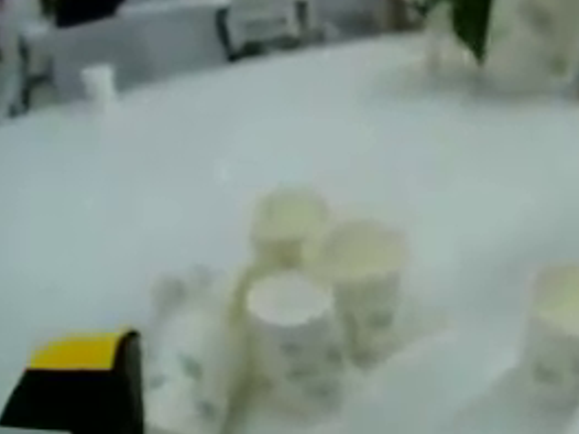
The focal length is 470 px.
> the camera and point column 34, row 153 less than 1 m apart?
Yes
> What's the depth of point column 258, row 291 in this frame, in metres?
0.295 m
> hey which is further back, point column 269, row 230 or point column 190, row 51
Point column 190, row 51
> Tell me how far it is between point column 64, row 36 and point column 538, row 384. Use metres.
1.168 m
